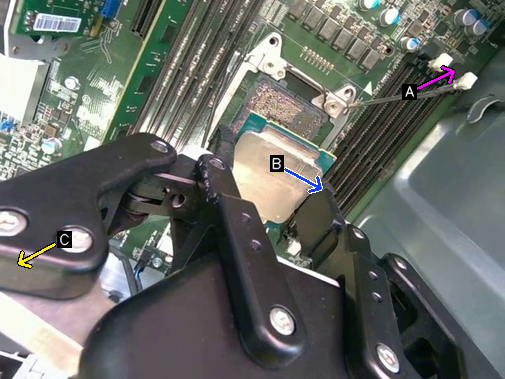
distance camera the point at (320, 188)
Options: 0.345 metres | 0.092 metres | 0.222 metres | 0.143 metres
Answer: 0.143 metres
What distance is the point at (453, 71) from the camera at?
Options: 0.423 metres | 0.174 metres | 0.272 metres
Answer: 0.174 metres
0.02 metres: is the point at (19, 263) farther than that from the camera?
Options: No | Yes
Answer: Yes
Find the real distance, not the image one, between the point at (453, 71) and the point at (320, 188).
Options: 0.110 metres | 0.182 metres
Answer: 0.110 metres
